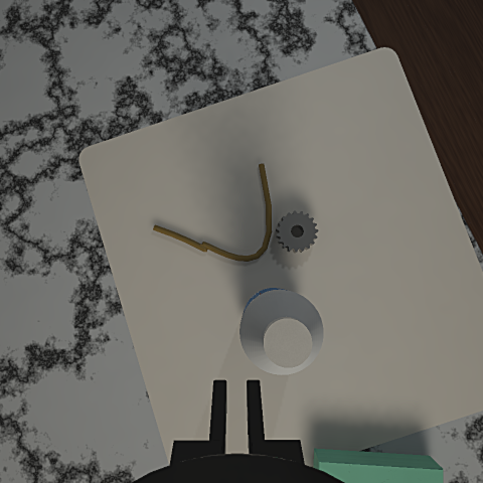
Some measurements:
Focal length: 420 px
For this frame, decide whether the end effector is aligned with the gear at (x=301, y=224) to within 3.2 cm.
No.

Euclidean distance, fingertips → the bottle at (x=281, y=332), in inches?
The separation between the fingertips and the bottle at (x=281, y=332) measures 4.0 in.

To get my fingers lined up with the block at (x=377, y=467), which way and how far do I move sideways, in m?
Measured sideways from the fingers, the position of the block at (x=377, y=467) is 0.135 m to the right.

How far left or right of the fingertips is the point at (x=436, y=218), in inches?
To be in line with the point at (x=436, y=218), the fingertips should slide 8.5 in to the right.

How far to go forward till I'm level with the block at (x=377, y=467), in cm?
The fingertips would come level with the block at (x=377, y=467) after a forward move of 16.6 cm.

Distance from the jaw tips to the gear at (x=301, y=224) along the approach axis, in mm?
To be level with the gear at (x=301, y=224), the gripper must still advance 284 mm.

